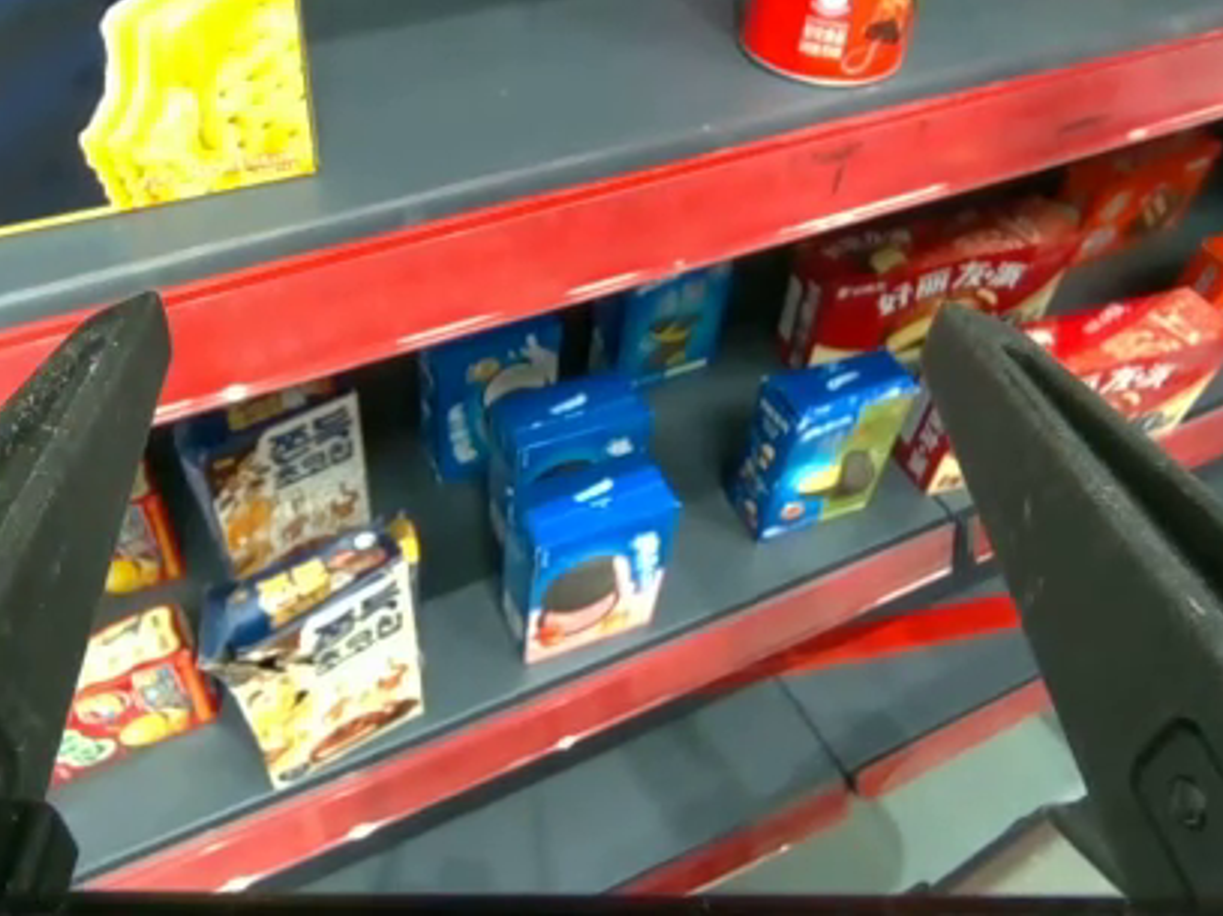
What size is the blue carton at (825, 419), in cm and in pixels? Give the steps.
Physical size ≈ 14.2 cm
Edges: (777, 534), (852, 357)
Size in the image = √((852 - 777)² + (534 - 357)²) = 192 px
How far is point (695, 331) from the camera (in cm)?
83.0
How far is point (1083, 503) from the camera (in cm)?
9.2
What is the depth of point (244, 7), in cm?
28.4
